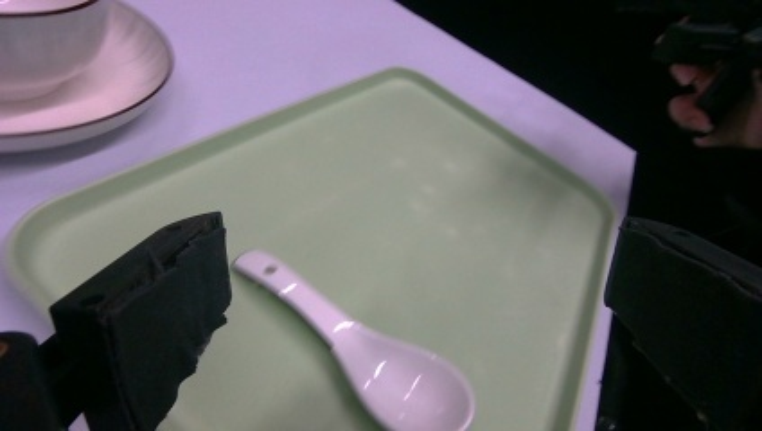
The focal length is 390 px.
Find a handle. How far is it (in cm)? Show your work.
Location: (257, 264)
Edges: (244, 253), (340, 331)
Size in the image = sqrt((340 - 244)**2 + (331 - 253)**2) = 124 px
Actual size ~ 6.6 cm
Depth = focal length * actual size / size in the image = 390 * 6.6 / 124 = 20.8 cm
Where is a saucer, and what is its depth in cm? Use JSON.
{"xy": [105, 97], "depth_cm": 24.9}
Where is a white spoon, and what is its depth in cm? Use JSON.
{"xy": [414, 390], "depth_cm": 18.0}
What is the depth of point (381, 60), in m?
0.447
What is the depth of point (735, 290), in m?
0.061
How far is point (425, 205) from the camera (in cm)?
29.3
